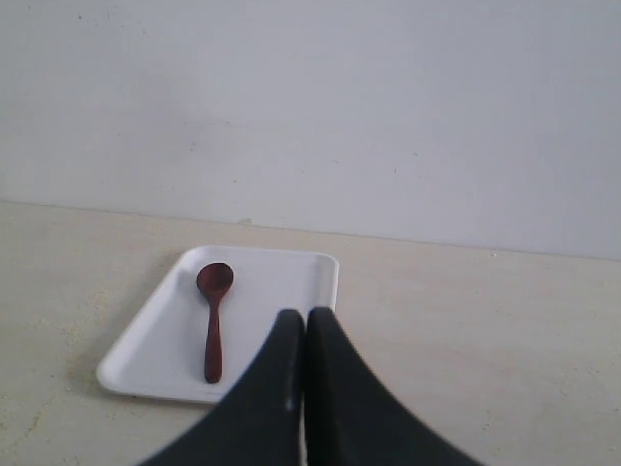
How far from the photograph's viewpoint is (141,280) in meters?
0.59

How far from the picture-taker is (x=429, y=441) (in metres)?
0.07

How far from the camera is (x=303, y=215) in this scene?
708 mm

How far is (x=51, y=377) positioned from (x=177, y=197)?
1.123 ft

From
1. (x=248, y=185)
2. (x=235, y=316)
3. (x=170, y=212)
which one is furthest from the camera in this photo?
(x=170, y=212)

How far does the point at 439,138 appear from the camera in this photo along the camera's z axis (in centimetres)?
61.9

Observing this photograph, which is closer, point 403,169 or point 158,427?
point 158,427

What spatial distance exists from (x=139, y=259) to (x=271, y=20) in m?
0.33

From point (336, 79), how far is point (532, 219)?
0.31 metres

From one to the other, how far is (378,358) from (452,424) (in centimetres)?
8.9

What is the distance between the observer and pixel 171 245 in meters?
0.67

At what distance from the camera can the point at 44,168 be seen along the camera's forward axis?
74.9 cm

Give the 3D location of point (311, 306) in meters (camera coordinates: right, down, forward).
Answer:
(0.001, 0.078, 0.542)

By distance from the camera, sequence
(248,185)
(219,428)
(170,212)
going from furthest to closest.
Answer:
(170,212)
(248,185)
(219,428)

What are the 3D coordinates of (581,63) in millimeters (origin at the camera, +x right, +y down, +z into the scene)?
(299, -187, 549)

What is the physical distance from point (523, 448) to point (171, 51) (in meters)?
0.57

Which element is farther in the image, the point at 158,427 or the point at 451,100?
the point at 451,100

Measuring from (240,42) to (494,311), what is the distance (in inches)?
16.88

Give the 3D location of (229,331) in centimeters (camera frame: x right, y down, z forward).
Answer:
(-8.0, 9.7, 50.0)

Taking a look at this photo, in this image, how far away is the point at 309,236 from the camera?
2.300 ft

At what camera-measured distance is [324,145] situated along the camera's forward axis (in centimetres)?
65.1

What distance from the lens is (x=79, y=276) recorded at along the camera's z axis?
1.943ft

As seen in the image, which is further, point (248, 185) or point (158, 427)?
point (248, 185)
